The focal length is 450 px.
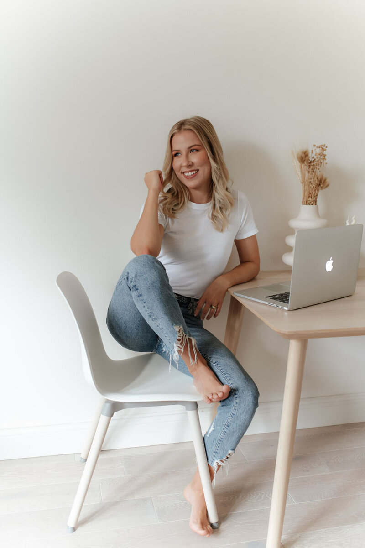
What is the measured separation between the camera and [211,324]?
6.11 ft

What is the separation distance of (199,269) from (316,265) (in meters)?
0.49

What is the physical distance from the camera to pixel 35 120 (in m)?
1.59

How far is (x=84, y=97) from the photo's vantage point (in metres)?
1.61

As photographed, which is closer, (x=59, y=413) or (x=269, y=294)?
(x=269, y=294)

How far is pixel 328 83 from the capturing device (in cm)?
180

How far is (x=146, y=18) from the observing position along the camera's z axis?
161cm

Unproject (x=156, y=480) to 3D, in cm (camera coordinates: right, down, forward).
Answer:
(-9, 75, 166)

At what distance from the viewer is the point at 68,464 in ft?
5.74

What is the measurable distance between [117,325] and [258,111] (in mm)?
984

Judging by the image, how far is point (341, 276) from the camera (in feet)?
4.61

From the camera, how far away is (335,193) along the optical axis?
189cm

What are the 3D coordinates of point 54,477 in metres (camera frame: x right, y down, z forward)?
(-0.47, 0.75, 1.67)

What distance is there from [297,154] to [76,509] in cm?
143

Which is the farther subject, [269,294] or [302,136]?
[302,136]

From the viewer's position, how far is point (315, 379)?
79.3 inches

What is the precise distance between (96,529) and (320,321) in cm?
95

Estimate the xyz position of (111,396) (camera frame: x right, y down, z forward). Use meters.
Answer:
(-0.21, 0.36, 1.33)

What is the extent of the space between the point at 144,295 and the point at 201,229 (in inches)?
17.5

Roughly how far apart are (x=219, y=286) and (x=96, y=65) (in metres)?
0.89
